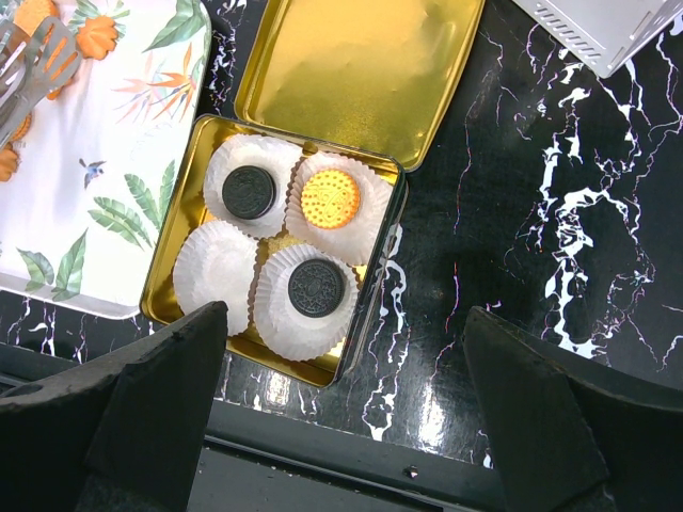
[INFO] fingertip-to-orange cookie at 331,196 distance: 19 centimeters
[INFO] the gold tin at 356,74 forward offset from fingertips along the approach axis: 26 centimeters
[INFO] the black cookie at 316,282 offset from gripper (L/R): 2 centimeters left
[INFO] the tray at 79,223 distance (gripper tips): 36 centimeters
